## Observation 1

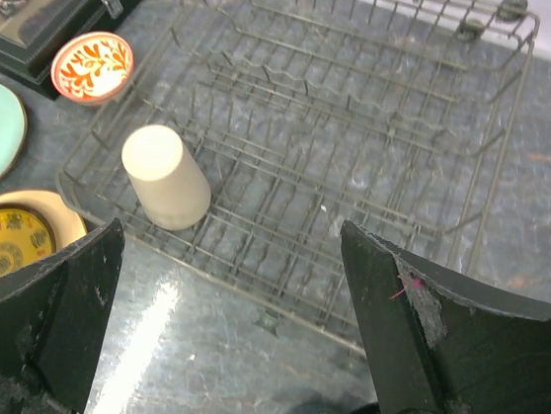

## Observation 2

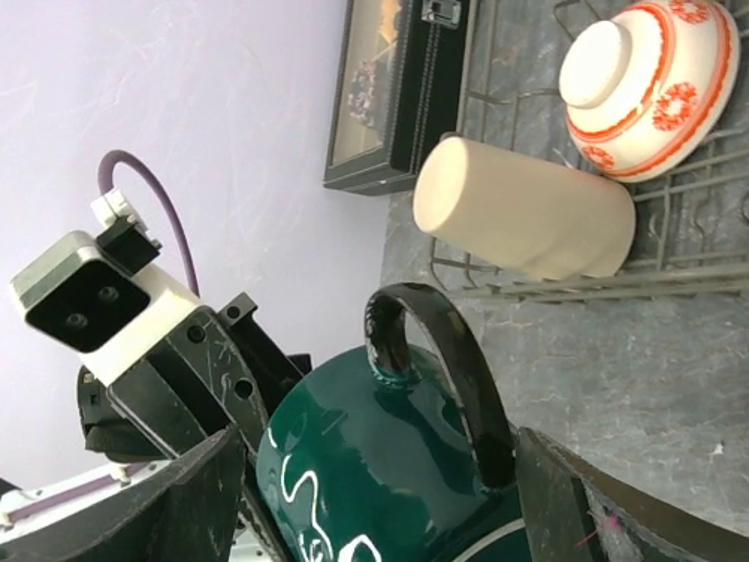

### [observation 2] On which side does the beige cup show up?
right

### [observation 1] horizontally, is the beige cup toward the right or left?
left

